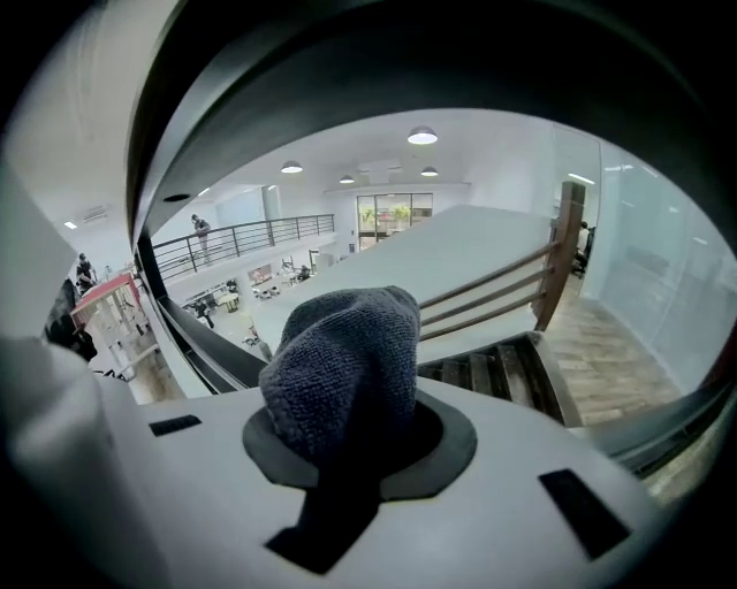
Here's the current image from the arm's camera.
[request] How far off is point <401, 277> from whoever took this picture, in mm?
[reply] 1599
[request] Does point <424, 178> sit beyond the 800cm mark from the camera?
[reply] No
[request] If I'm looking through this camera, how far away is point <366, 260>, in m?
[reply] 1.674
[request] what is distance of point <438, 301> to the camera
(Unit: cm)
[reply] 148.3
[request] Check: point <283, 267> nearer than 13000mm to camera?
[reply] Yes
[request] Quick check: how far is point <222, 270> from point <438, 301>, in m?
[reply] 4.705
